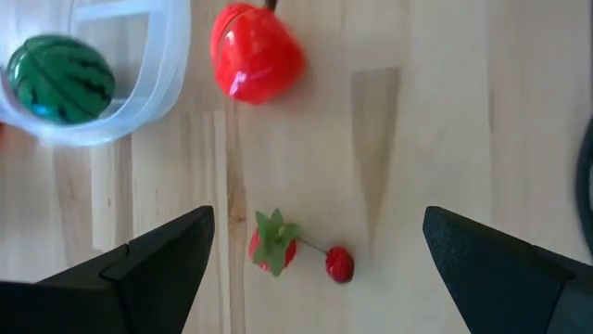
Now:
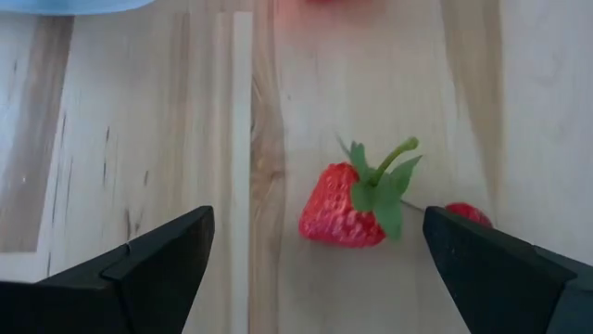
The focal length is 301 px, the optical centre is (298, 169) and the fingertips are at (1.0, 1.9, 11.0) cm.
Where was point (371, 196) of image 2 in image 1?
[270, 251]
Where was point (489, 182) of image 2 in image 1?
[369, 229]
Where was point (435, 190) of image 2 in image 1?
[333, 232]
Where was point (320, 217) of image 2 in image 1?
[253, 258]
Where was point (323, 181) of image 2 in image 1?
[255, 233]
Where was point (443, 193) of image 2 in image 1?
[338, 234]
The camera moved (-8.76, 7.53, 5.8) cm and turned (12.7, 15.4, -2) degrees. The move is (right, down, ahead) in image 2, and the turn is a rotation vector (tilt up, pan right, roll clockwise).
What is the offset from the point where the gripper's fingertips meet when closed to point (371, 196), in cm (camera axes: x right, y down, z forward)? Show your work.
In image 1: (270, 251)
Lens distortion: small
Corrected for the turn = (270, 251) rotated by (-12.7, -15.4, 2) degrees = (172, 335)
Disparity in x = 172 − 371 = -199 px
Pixels from centre = 172 − 298 = -126 px
Depth = (focal length × move right − pixels from centre × move ahead) / disparity = (301 × (-8.76) − (-126) × 5.8) / (-199) = (-2636.76 − (-730.8)) / (-199) = -1905.96 / (-199) = 9.6 cm
Right of the camera = (x − centre x) × depth / focal length = (371 − 298) × 9.6 / 301 = 2.3 cm
Down from the camera = (y − centre y) × depth / focal length = (196 − 169) × 9.6 / 301 = 0.9 cm
From the fingertips = (right, down, depth) − fingertips = (2.3, 0.9, 9.6) − (1.0, 1.9, 11.0) = (1.3, -1.0, -1.4) cm
Between the fingers? maybe
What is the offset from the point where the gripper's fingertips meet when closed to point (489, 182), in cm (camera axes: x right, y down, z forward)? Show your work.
In image 1: (369, 229)
Lens distortion: small
Corrected for the turn = (369, 229) rotated by (-12.7, -15.4, 2) degrees = (285, 302)
Disparity in x = 285 − 489 = -204 px
Pixels from centre = 285 − 298 = -13 px
Depth = (focal length × move right − pixels from centre × move ahead) / disparity = (301 × (-8.76) − (-13) × 5.8) / (-204) = (-2636.76 − (-75.4)) / (-204) = -2561.36 / (-204) = 12.6 cm
Right of the camera = (x − centre x) × depth / focal length = (489 − 298) × 12.6 / 301 = 8.0 cm
Down from the camera = (y − centre y) × depth / focal length = (182 − 169) × 12.6 / 301 = 0.5 cm
From the fingertips = (right, down, depth) − fingertips = (8.0, 0.5, 12.6) − (1.0, 1.9, 11.0) = (7.0, -1.4, 1.6) cm
Between the fingers? no
